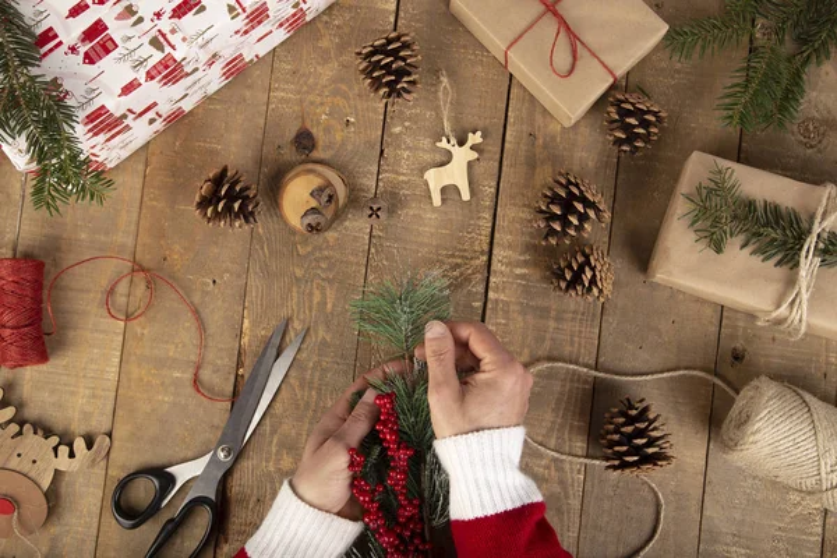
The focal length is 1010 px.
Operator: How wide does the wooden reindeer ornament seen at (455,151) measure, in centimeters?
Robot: 5.2 cm
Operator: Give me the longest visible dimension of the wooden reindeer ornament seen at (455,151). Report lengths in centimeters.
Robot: 11.9 cm
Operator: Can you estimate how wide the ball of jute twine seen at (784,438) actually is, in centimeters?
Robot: 11.5 cm
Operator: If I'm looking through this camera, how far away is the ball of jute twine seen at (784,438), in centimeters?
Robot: 87.4 cm
